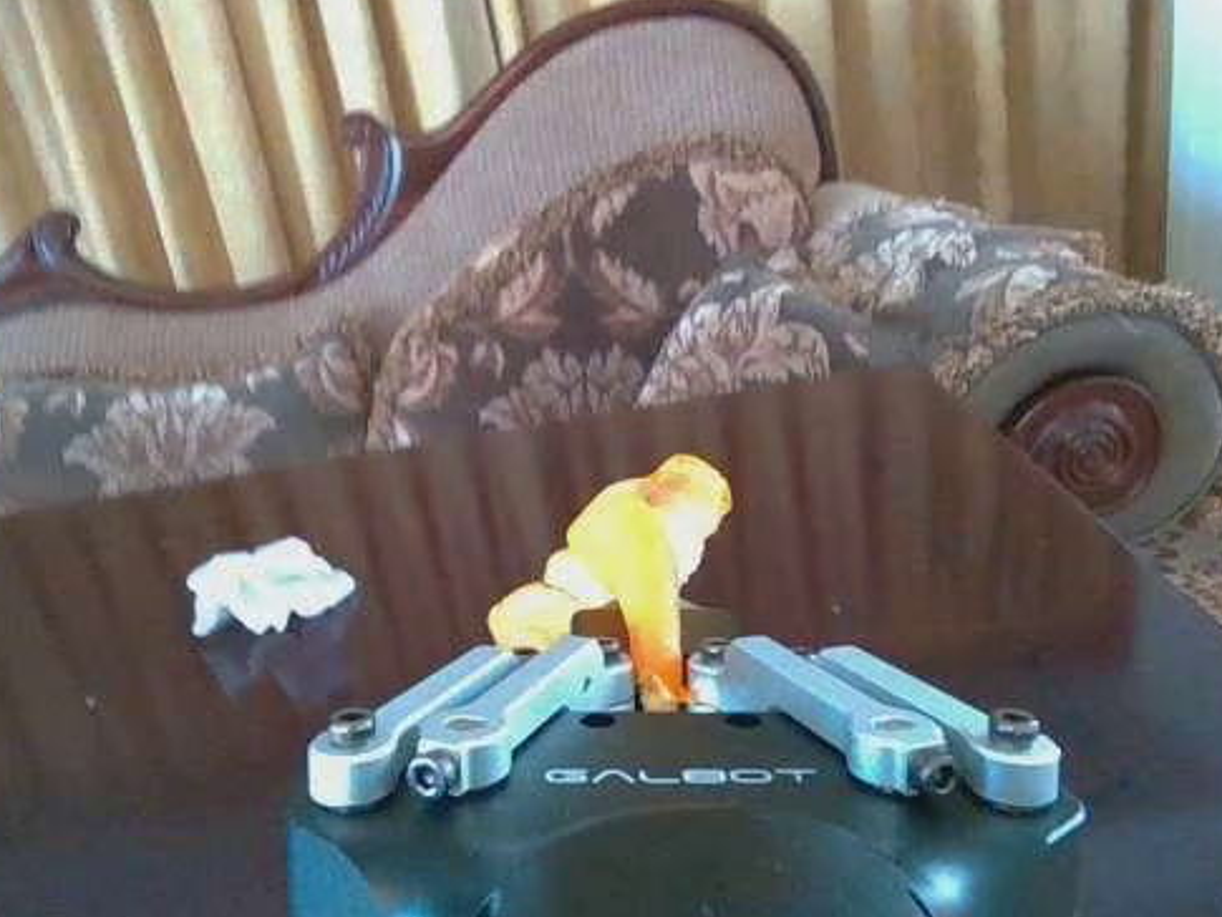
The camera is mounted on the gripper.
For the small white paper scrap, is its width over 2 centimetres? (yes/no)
yes
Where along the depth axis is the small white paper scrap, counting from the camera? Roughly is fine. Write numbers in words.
forty-five centimetres
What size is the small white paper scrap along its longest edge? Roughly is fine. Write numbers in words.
seven centimetres
